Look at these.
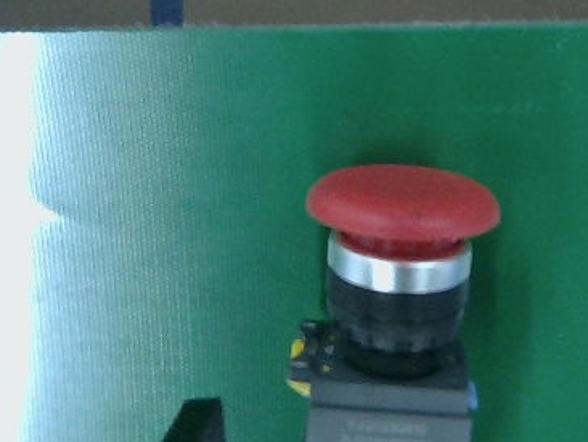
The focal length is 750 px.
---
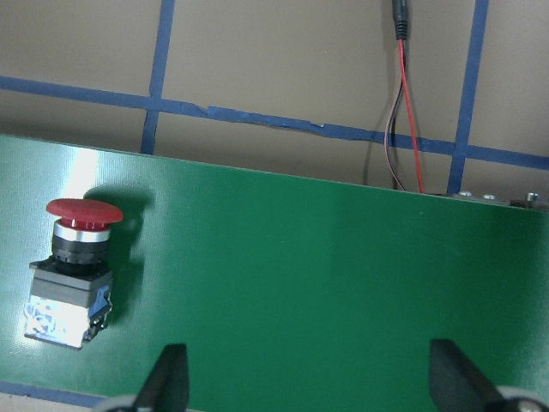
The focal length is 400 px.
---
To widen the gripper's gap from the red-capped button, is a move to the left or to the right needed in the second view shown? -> right
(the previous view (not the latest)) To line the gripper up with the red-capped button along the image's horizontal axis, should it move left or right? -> left
